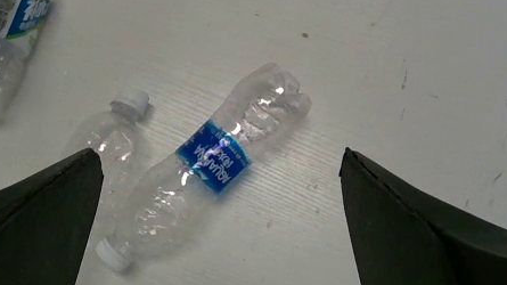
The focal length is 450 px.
width of the bottle near (162,211)? Give it in inches. -> 2.1 inches
How big is the bottle near (162,211) along its longest side? Give it in inches. -> 9.2 inches
